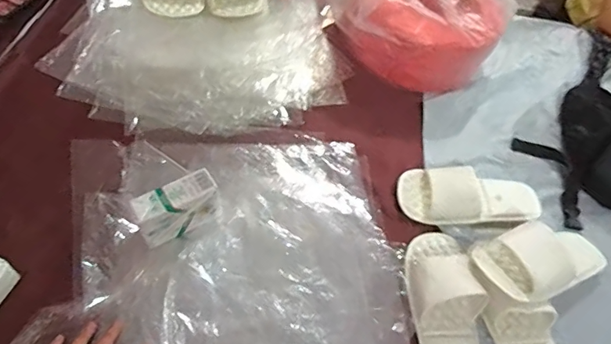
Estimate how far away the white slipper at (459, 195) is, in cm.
71.5
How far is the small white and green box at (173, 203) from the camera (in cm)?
60.5
